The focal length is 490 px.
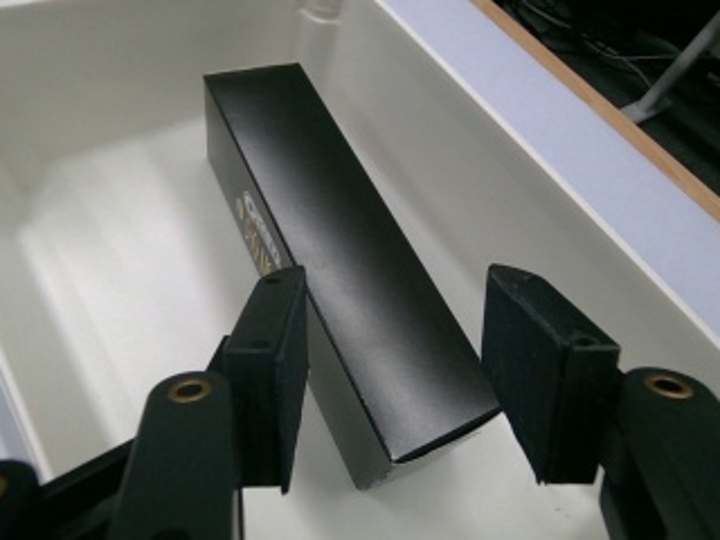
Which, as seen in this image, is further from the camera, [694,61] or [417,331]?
[694,61]

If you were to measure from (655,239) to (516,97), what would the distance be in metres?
0.139

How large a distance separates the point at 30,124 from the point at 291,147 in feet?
0.401

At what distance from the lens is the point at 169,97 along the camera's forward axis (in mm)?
256

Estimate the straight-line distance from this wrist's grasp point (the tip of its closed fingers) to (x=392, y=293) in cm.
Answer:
7.1

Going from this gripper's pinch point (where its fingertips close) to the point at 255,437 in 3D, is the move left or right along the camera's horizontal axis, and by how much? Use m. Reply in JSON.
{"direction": "left", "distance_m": 0.023}

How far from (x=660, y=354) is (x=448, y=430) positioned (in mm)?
96

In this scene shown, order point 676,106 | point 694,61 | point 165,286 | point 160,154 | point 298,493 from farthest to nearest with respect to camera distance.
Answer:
point 676,106 → point 694,61 → point 160,154 → point 165,286 → point 298,493

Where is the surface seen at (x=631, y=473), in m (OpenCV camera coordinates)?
(0.037, 0.028, 0.066)

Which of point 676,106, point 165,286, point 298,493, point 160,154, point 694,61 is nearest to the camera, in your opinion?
point 298,493

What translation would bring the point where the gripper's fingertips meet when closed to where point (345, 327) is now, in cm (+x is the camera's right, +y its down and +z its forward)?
(-1.3, 1.2, 6.0)

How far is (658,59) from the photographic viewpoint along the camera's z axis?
1762mm

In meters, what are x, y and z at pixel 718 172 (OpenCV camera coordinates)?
(1.158, -0.316, 1.580)

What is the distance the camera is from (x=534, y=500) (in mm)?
213

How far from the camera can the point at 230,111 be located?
0.700 ft

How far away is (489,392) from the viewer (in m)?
0.172

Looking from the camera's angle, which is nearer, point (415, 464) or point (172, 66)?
point (415, 464)

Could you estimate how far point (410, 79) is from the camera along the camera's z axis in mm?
242

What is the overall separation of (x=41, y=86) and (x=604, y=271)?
25.3 cm

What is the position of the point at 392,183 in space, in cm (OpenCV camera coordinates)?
(1.9, -5.0, 28.1)

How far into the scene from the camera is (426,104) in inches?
9.44

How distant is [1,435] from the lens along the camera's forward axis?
18.2 cm

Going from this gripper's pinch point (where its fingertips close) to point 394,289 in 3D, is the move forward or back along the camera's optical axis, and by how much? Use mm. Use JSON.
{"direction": "forward", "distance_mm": 72}

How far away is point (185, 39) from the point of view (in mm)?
236

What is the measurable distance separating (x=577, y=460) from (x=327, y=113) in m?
0.187

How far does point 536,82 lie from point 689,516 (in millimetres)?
382
